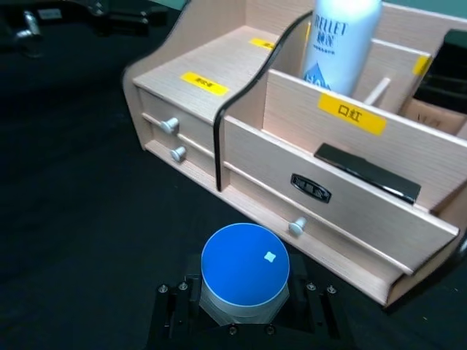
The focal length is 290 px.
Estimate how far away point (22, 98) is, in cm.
39.3
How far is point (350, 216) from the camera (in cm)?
18.8
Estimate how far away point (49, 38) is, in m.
0.52
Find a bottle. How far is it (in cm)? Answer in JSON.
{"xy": [344, 25], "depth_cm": 18.3}
